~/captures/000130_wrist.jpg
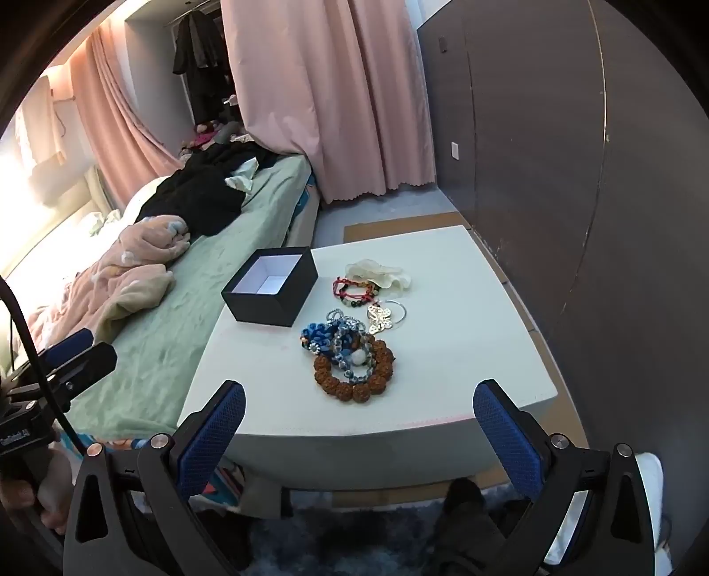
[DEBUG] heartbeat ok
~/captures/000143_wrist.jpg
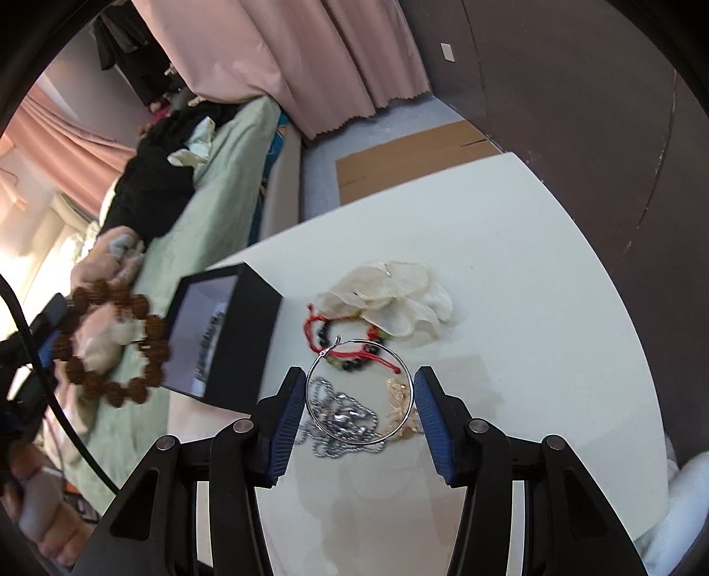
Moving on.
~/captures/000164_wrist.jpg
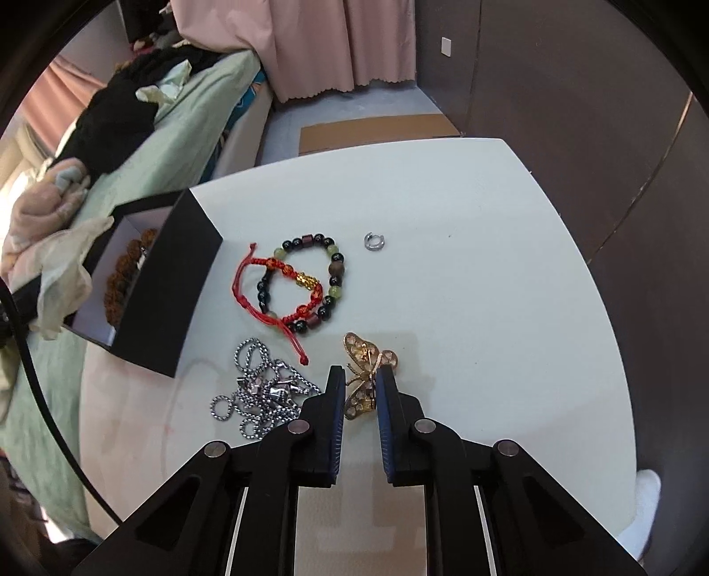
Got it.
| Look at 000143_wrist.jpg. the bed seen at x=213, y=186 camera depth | 20.7 in. |
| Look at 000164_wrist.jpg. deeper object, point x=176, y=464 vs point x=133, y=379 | Point x=133, y=379. |
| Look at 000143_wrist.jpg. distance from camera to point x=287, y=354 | 8.8 in. |
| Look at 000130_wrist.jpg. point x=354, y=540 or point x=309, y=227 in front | Point x=354, y=540. |
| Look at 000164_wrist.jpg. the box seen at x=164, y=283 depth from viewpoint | 5.4 in. |
